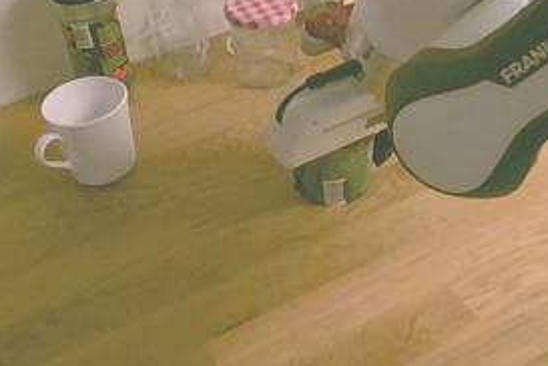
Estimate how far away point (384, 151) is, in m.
0.760
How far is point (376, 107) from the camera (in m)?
0.639
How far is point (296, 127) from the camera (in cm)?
59.3
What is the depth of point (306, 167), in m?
0.692
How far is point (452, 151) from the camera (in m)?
0.445
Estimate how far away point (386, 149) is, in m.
0.756
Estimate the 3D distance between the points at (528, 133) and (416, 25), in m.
0.142
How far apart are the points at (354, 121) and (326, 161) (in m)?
0.067
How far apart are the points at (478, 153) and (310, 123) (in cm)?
17.9
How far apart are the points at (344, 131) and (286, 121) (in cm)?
5.9
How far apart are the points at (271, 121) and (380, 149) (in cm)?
17.9
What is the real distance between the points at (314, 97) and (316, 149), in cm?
6.0
